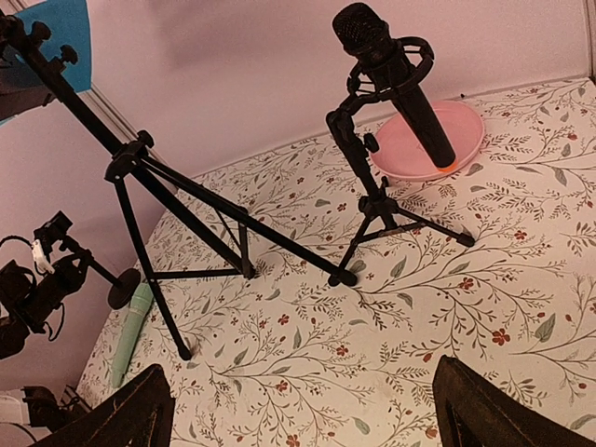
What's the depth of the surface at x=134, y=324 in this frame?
About 0.567 meters

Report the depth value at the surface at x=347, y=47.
About 0.267 meters

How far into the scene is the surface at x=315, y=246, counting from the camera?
About 0.484 meters

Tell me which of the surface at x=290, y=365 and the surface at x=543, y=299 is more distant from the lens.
The surface at x=290, y=365

